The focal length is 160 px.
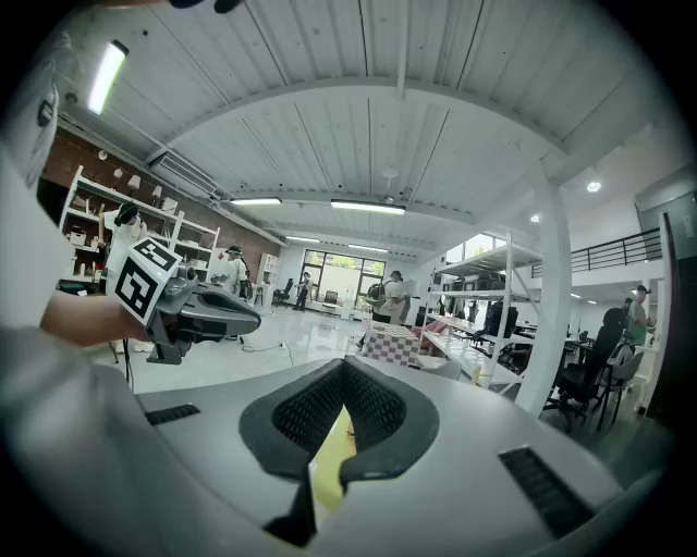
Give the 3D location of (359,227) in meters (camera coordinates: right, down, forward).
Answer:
(0.332, -1.278, 4.334)

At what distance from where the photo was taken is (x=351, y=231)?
15.098 ft

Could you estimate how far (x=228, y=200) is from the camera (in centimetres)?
304.7

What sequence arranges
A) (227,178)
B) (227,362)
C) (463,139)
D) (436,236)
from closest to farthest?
(463,139)
(227,362)
(227,178)
(436,236)

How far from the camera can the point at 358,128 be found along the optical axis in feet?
4.665

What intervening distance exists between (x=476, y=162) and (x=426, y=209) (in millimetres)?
1215

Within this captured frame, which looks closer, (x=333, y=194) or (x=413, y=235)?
(x=333, y=194)

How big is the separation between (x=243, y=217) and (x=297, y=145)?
3.562 metres

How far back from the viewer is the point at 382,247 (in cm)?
492.9

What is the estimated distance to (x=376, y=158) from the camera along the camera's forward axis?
71.81 inches

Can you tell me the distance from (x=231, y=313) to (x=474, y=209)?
334.2cm

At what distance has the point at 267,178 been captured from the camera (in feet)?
8.511

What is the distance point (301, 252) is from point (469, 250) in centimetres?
684.8

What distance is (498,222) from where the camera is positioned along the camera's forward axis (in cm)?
196.6

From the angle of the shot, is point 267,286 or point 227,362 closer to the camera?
point 227,362

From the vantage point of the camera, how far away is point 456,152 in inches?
54.40

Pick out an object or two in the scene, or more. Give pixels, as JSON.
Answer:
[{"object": "table", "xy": [327, 471]}]

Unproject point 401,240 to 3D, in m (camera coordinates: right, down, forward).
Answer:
(1.502, -0.960, 4.434)
